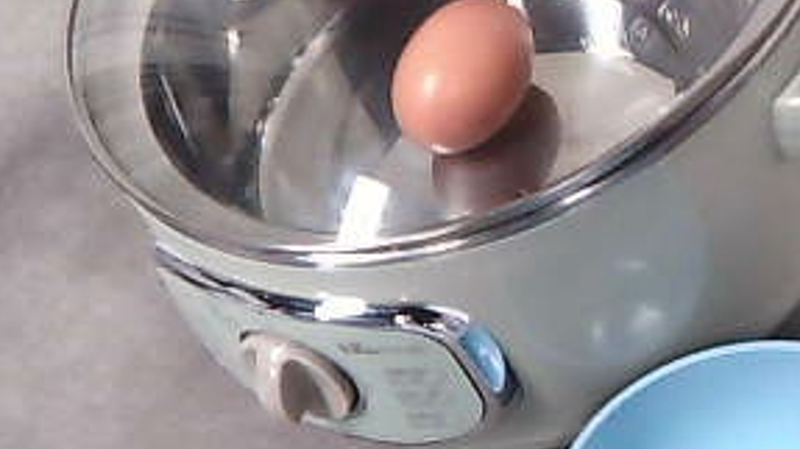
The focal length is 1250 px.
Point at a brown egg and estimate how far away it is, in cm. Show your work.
Position in the image: (464, 62)
Edges: (423, 142), (504, 2)
Apparent size = √((504 - 423)² + (142 - 2)²) = 162 px
Real size ≈ 5.4 cm
Depth = focal length · real size / apparent size = 1250 · 5.4 / 162 = 41.7 cm
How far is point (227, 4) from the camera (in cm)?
45.5
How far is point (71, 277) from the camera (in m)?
0.550
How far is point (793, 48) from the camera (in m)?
0.324
